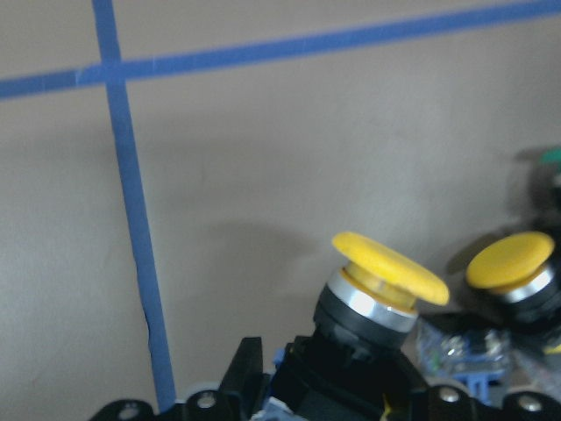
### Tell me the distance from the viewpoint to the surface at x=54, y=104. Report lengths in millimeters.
204 millimeters.

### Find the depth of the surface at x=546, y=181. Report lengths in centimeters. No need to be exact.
21 centimeters.

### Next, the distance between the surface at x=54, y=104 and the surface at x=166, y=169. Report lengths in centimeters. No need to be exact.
6 centimeters.

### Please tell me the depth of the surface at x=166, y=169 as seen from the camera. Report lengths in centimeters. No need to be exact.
21 centimeters.

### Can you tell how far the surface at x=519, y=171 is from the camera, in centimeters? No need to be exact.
21 centimeters.

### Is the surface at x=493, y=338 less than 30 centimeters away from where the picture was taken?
Yep.

